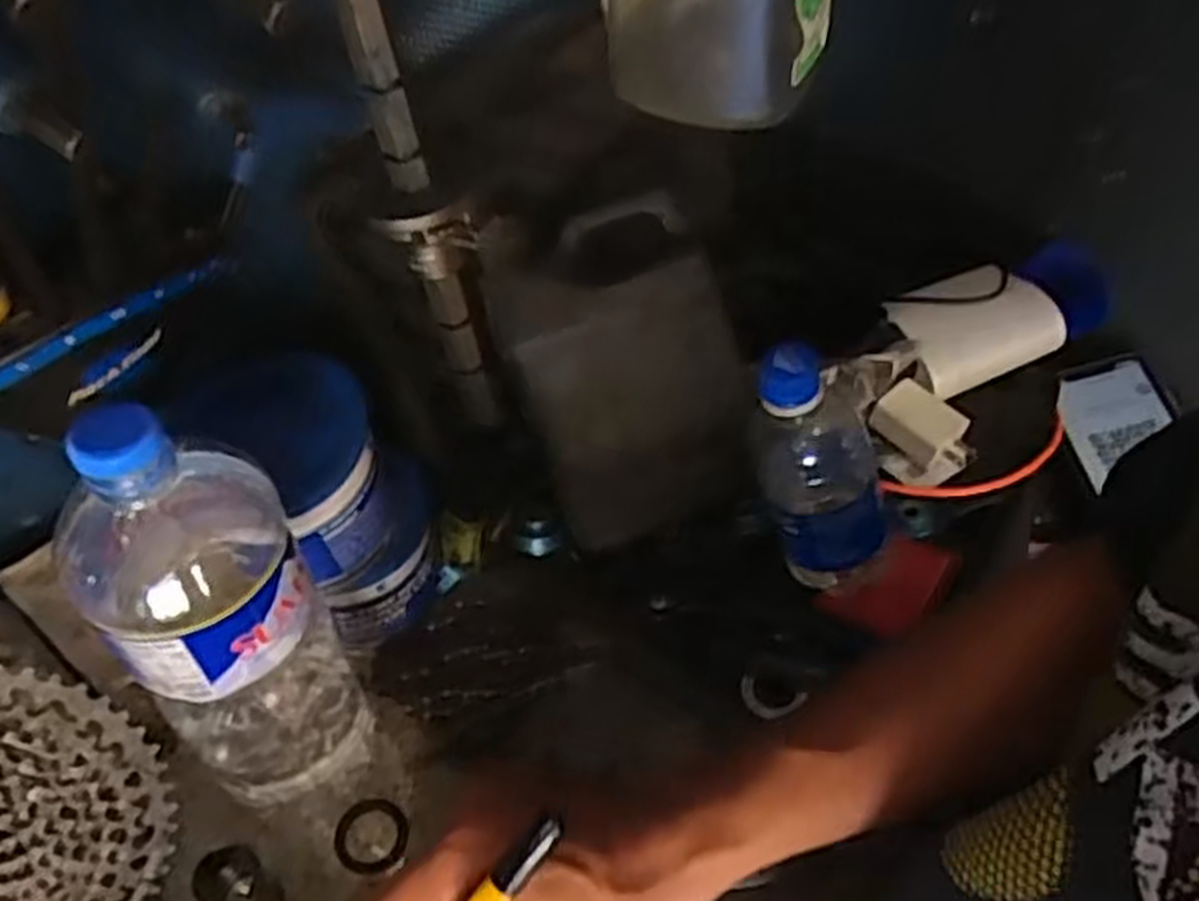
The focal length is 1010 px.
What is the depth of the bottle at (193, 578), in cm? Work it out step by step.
Endpoints: (111, 404), (282, 799)
True size ≈ 20.0 cm
Size in pixels = √((282 − 111)² + (799 − 404)²) = 430 px
Depth = focal length × true size / size in pixels = 1010 × 20.0 / 430 = 47.0 cm
